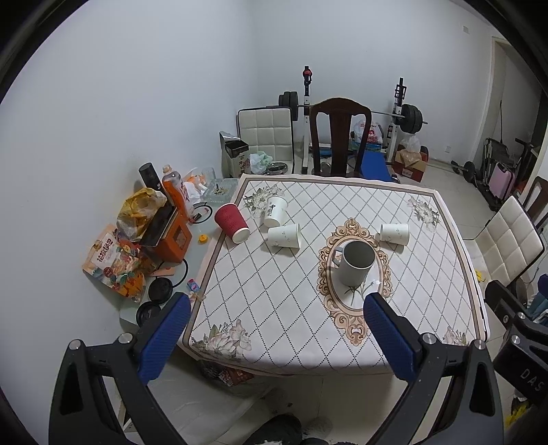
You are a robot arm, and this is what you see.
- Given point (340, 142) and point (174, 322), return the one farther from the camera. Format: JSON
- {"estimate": "point (340, 142)"}
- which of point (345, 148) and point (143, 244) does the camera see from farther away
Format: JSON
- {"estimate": "point (345, 148)"}
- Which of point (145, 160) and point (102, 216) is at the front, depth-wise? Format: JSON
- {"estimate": "point (102, 216)"}
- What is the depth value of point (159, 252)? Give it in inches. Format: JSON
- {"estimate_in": 23.6}
